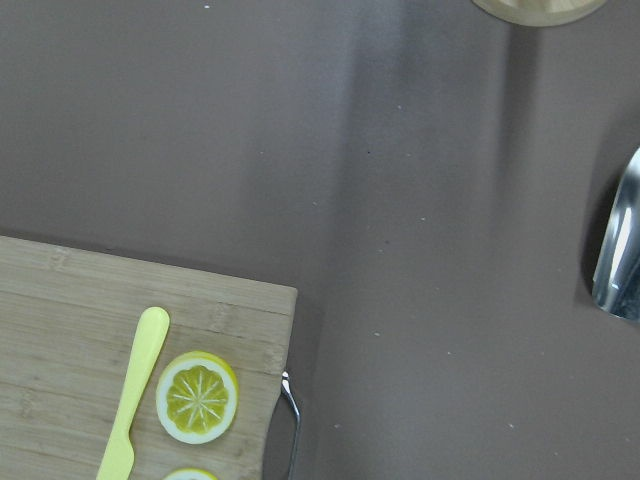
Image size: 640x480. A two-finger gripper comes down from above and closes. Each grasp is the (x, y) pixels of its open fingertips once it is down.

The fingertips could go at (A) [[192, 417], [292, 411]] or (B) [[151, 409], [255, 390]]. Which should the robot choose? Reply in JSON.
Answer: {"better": "B", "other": "finger_hits_object"}

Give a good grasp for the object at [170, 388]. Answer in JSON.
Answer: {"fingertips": [[173, 343], [231, 444]]}

